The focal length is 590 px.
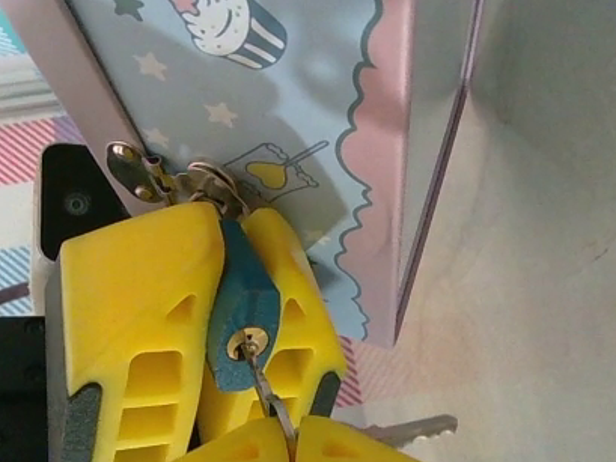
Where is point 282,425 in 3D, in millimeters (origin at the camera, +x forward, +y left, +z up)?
(87, 4, -29)

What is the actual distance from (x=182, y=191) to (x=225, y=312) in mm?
38

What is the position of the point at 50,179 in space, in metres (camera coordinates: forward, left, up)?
(0.180, 0.080, 0.016)

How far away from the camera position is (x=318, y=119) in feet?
0.34

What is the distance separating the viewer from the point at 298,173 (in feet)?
0.38

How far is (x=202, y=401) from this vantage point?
0.402 ft

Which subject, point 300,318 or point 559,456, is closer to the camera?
point 300,318

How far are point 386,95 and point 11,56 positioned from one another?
0.76 metres

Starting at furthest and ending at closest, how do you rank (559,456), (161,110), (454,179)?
(454,179)
(559,456)
(161,110)

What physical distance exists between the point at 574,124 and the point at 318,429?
0.14 m

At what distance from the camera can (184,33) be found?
0.306ft

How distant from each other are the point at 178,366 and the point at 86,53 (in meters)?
0.06

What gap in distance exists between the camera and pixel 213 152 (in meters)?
0.12

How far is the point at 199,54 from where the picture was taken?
0.317 ft

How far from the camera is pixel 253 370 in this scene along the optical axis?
0.364 feet

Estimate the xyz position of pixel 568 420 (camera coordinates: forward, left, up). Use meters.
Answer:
(0.213, -0.092, -0.067)

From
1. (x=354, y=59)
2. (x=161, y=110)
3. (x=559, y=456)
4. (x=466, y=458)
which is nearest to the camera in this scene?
(x=354, y=59)

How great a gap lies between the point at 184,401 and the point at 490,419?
21.5 cm

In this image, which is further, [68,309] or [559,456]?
[559,456]

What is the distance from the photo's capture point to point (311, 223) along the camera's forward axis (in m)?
0.13

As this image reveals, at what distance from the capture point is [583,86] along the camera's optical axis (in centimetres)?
17.5

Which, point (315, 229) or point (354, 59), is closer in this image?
point (354, 59)

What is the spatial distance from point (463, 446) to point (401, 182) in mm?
266
